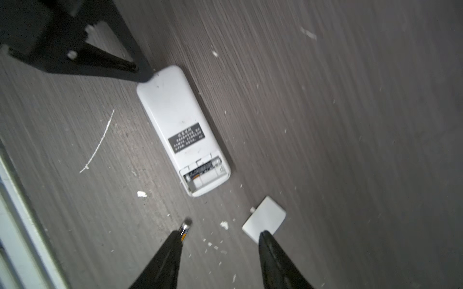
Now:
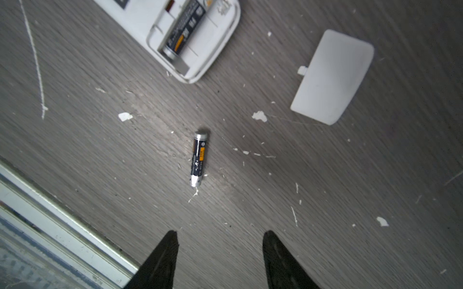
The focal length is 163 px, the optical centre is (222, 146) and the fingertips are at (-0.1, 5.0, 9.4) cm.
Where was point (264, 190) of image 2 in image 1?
[213, 274]
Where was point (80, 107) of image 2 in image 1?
[113, 177]
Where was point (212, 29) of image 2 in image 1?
[214, 175]
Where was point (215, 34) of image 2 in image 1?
[215, 178]
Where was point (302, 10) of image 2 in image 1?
[258, 182]
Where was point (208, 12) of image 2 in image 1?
[215, 167]
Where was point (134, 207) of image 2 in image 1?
[112, 259]
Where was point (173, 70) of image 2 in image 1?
[187, 188]
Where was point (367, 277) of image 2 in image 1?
out of view
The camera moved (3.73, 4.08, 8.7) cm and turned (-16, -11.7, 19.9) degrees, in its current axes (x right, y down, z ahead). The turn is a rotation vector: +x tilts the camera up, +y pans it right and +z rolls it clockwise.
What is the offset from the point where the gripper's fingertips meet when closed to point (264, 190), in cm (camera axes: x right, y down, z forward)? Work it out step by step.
In image 1: (213, 274)
Lens distortion: small, but non-square pixels can throw off triangulation
Estimated depth: about 13.7 cm
Right of the camera: about 3.6 cm
Down from the camera: about 3.5 cm
From the fingertips = (right, down, depth) - fingertips = (3.6, 3.5, 13.7) - (-0.1, 5.0, 9.4) = (3.7, -1.5, 4.3) cm
Between the fingers? no
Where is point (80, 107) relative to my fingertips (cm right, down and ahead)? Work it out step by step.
In image 1: (113, 177)
Lens distortion: small
With the camera's turn undone = (113, 177) rotated by (16, 11.7, -19.9) degrees = (165, 156)
Shift in x = 165 - 80 = 85 px
Pixels from centre = 165 - 222 = -57 px
Depth = (focal length * move right - pixels from centre * move ahead) / shift = (163 * 3.73 - (-57) * 8.7) / 85 = (607.99 - (-495.9)) / 85 = 1103.89 / 85 = 13.0 cm
Right of the camera: about -11.3 cm
Down from the camera: about -2.9 cm
From the fingertips = (right, down, depth) - fingertips = (-11.3, -2.9, 13.0) - (-0.1, 5.0, 9.4) = (-11.2, -7.9, 3.6) cm
Between the fingers? no
